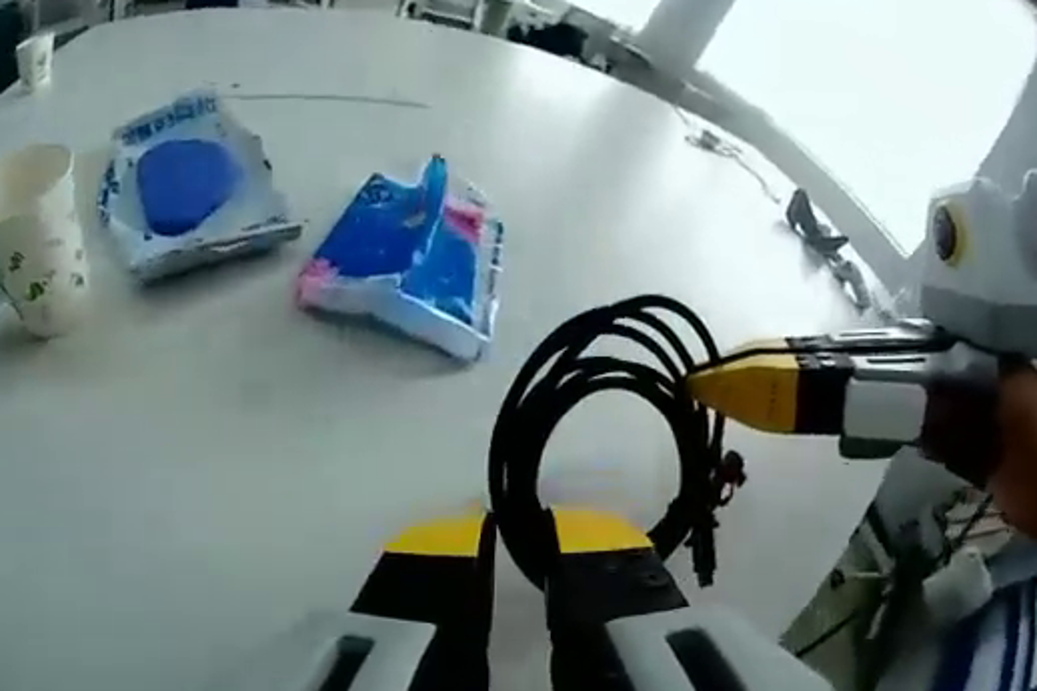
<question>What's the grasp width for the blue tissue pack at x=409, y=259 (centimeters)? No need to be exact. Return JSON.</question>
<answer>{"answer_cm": 11}</answer>
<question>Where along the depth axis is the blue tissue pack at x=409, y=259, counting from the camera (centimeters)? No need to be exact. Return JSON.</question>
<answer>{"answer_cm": 21}</answer>
